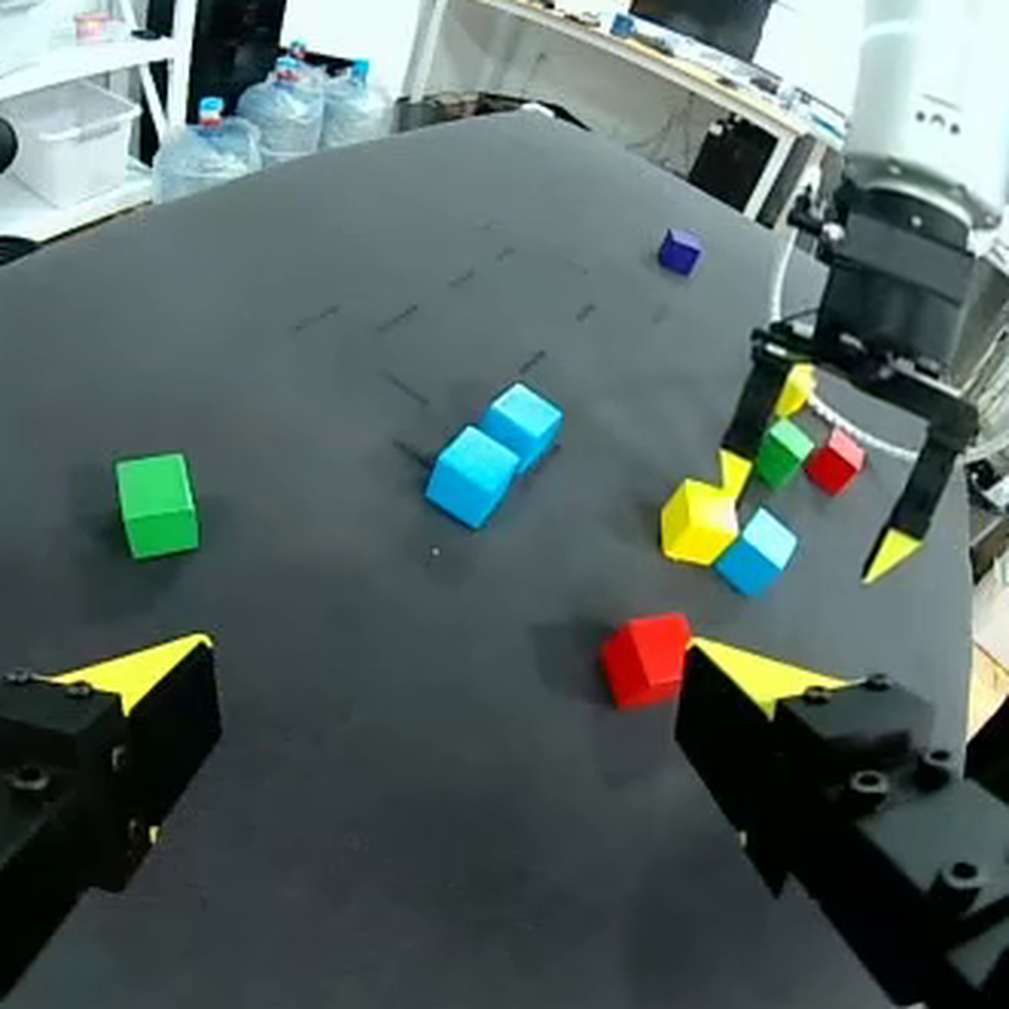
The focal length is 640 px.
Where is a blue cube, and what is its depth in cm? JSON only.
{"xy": [474, 467], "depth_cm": 29.3}
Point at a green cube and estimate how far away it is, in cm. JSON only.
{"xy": [156, 498], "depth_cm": 23.8}
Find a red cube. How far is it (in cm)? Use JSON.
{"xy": [644, 659], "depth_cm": 24.0}
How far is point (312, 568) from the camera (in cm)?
26.8
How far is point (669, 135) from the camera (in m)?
2.914
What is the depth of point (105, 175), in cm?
143.4
